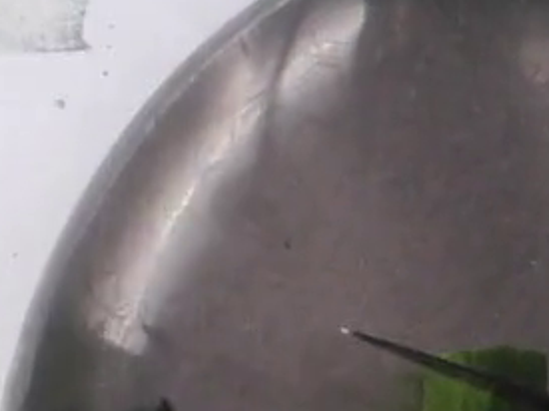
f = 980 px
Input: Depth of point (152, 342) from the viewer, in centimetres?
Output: 19.3 centimetres
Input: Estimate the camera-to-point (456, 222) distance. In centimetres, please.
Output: 21.3 centimetres
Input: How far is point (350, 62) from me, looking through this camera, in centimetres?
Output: 21.7 centimetres
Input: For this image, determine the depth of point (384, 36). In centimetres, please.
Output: 21.9 centimetres
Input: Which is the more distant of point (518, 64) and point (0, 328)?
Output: point (518, 64)
